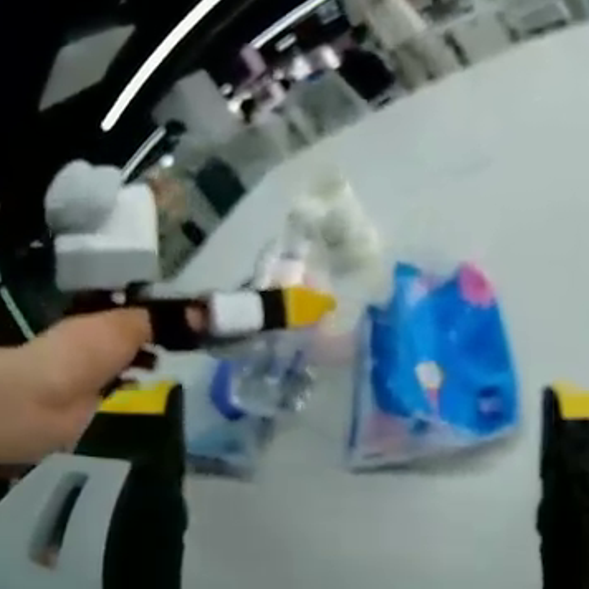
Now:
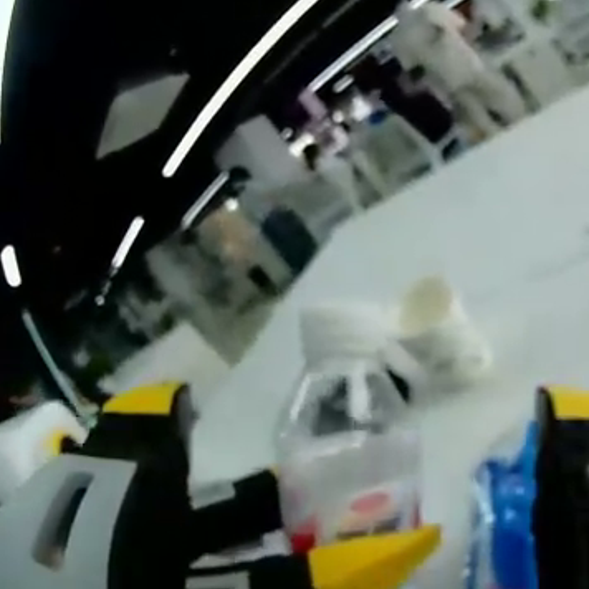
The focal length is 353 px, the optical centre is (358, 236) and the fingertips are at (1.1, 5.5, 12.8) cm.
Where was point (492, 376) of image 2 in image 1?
[379, 256]
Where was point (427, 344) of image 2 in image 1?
[318, 225]
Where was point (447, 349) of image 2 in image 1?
[336, 228]
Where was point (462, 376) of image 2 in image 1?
[351, 254]
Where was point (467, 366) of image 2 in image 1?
[355, 245]
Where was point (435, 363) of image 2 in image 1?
[327, 242]
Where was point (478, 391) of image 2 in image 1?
[368, 271]
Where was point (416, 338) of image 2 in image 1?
[310, 216]
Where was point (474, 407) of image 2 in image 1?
[360, 280]
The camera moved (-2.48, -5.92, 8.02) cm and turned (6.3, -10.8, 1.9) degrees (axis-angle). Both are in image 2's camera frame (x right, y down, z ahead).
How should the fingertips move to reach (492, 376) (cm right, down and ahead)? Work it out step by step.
In image 1: (379, 256)
Lens distortion: too large to triangulate
Depth: about 26.5 cm
Right of the camera: about 11.2 cm
Down from the camera: about 11.8 cm
From the fingertips = (right, down, depth) - fingertips = (11.2, 11.8, 26.5) - (1.1, 5.5, 12.8) = (10.1, 6.3, 13.7) cm
Between the fingers? no
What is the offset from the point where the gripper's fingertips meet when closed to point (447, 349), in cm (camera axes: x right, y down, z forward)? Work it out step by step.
In image 1: (336, 228)
Lens distortion: too large to triangulate
Depth: about 25.5 cm
Right of the camera: about 6.8 cm
Down from the camera: about 8.8 cm
From the fingertips = (right, down, depth) - fingertips = (6.8, 8.8, 25.5) - (1.1, 5.5, 12.8) = (5.7, 3.3, 12.7) cm
Between the fingers? no
